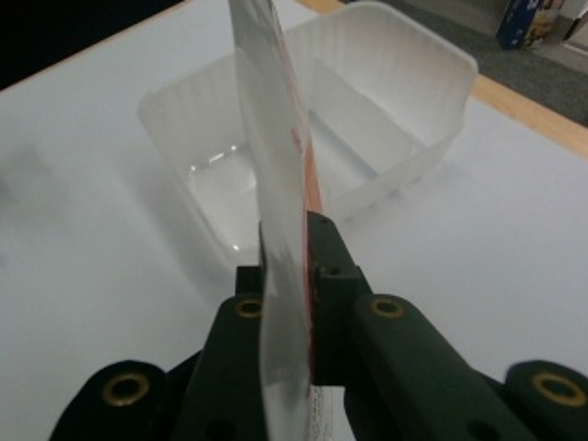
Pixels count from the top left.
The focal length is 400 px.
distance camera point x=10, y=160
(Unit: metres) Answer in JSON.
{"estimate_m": 0.380}
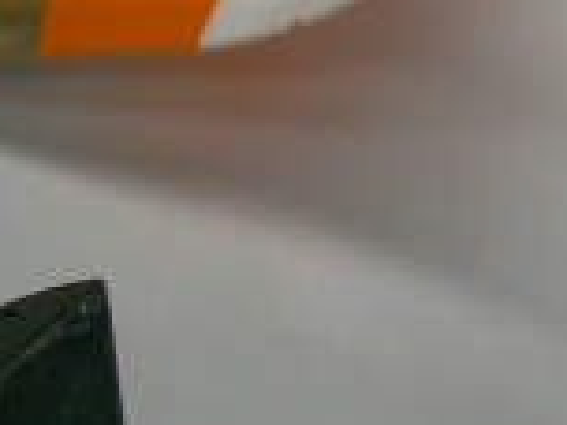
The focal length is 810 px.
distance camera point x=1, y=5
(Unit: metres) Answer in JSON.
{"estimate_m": 0.163}
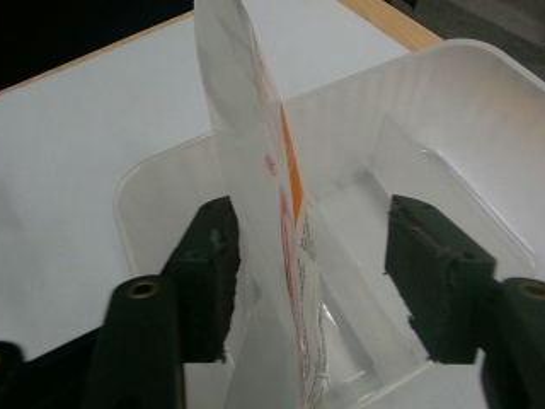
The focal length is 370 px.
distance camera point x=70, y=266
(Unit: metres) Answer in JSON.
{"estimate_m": 0.263}
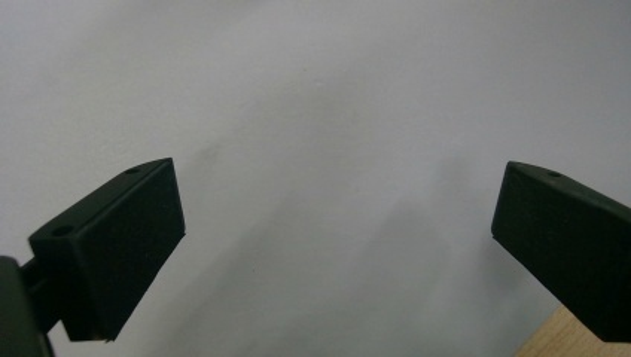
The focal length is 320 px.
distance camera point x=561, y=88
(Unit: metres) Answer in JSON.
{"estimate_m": 0.128}
